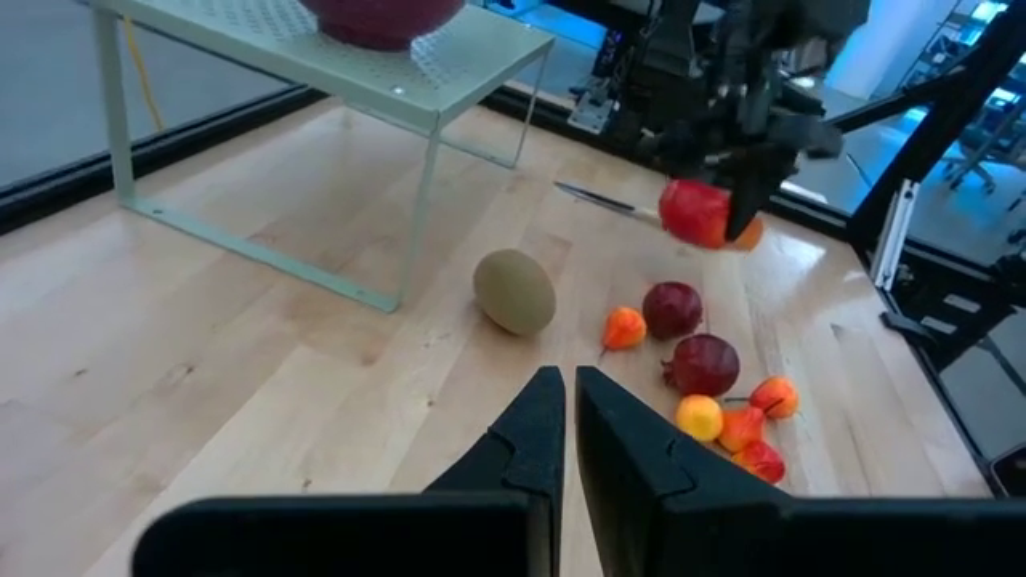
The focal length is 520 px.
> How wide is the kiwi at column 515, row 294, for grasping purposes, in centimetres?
About 6.8 centimetres.
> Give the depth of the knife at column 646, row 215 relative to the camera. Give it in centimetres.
About 61.6 centimetres.
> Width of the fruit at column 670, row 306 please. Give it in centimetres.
About 4.5 centimetres.
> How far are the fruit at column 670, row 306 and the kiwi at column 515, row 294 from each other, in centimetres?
About 13.0 centimetres.
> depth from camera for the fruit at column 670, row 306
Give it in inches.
About 16.3 inches.
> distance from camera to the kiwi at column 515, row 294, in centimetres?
About 37.3 centimetres.
